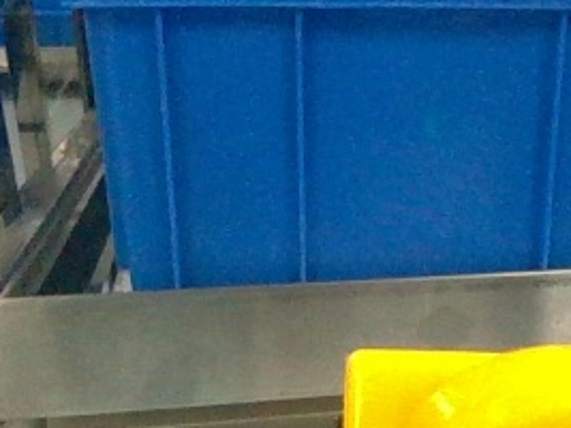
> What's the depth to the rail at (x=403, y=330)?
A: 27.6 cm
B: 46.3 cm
B: 46.3 cm
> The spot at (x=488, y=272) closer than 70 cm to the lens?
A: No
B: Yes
B: Yes
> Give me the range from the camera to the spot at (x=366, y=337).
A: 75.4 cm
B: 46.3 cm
B: 46.3 cm
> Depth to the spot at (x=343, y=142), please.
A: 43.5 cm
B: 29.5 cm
A: 43.5 cm
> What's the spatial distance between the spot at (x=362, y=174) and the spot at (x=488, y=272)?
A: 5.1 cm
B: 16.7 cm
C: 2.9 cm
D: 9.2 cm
D: 9.2 cm
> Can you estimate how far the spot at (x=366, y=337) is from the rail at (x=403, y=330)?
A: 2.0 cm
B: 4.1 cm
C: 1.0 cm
A: 2.0 cm
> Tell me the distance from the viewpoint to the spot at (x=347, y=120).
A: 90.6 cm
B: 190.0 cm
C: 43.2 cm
C: 43.2 cm
